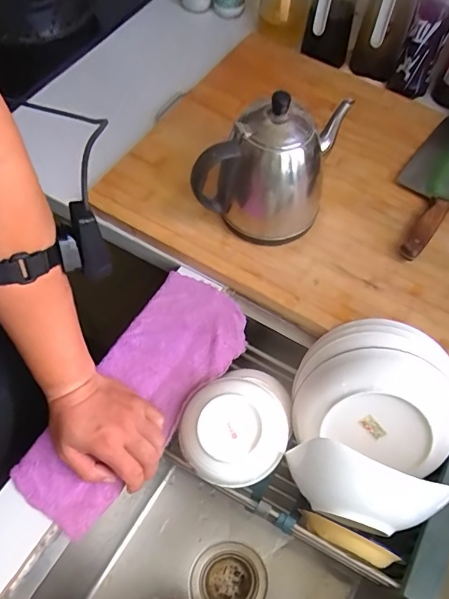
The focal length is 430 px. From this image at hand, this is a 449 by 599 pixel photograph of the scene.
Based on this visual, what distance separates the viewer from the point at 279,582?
547 millimetres

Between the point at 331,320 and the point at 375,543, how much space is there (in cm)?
26.8

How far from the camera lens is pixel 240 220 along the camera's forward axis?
0.626m

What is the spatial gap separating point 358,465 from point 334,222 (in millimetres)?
348

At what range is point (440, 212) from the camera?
1.937 ft

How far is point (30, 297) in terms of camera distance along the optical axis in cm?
38.8

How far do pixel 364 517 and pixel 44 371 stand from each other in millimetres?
358

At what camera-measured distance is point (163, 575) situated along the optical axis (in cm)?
57.0

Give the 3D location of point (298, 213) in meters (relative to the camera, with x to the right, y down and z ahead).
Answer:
(0.106, -0.115, 0.626)

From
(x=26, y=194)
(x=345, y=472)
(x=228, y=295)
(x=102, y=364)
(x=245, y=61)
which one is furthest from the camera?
(x=245, y=61)

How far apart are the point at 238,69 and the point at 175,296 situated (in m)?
0.428

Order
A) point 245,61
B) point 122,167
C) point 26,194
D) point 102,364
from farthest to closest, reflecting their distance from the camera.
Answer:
point 245,61 > point 122,167 > point 102,364 > point 26,194

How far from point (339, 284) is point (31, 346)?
1.226 ft

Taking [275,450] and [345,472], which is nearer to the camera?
[345,472]

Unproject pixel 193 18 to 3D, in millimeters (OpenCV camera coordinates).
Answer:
(-52, -515, 914)

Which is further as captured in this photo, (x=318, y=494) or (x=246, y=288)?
(x=246, y=288)

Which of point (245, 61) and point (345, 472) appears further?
point (245, 61)

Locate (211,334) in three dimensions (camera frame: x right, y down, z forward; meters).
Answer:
(-0.016, 0.049, 0.553)

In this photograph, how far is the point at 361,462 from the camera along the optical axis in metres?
0.383

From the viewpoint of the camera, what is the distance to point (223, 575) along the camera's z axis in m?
0.599

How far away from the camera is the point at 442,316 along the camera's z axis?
54.3 centimetres

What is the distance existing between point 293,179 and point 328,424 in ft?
1.042

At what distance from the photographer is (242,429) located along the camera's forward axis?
0.451 m
